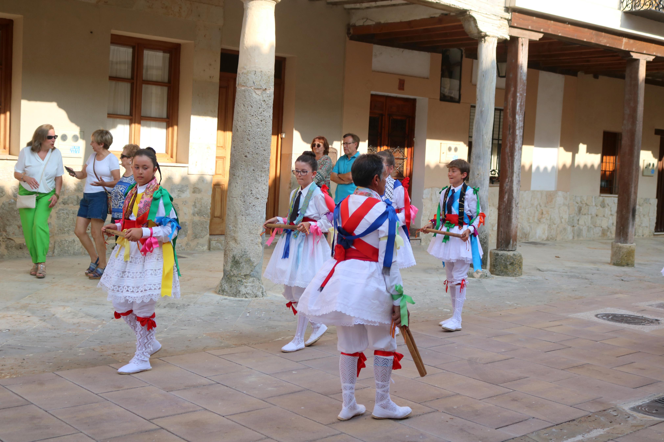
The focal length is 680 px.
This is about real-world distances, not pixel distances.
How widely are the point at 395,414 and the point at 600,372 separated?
2059 millimetres

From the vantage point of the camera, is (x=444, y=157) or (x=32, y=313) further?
(x=444, y=157)

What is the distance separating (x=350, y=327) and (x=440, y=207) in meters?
3.03

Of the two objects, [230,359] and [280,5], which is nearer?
[230,359]

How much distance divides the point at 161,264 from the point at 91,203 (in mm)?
3394

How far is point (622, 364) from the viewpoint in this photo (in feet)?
17.7

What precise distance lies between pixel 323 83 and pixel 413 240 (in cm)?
325

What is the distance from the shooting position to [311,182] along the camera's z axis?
5434 mm

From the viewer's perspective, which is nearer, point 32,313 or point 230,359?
point 230,359

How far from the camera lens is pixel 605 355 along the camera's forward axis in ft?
18.5

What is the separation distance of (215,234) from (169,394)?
258 inches

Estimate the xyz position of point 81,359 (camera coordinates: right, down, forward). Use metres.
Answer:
(-1.76, 0.97, 4.79)

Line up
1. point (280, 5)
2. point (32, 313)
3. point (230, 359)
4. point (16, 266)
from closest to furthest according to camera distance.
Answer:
point (230, 359)
point (32, 313)
point (16, 266)
point (280, 5)

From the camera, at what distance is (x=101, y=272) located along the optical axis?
759 cm

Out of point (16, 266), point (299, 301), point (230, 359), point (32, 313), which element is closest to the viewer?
point (299, 301)

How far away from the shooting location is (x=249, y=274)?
7.05m

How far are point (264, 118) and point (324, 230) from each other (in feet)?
6.89

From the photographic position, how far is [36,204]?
7.43m

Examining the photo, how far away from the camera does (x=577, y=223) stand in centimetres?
1562

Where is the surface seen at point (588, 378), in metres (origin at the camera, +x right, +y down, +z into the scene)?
(1.85, 1.14, 4.94)

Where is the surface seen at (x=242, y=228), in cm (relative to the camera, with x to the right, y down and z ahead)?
(-92, 8, 702)

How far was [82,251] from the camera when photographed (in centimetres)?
899

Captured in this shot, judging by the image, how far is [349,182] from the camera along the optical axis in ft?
29.0
